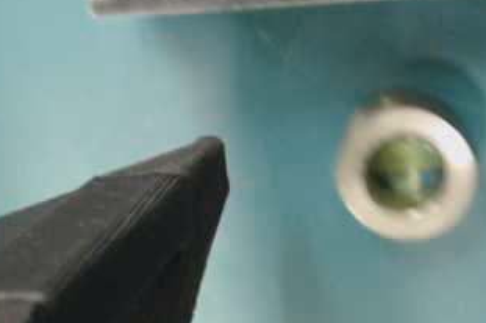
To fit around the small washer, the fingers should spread 26 mm.
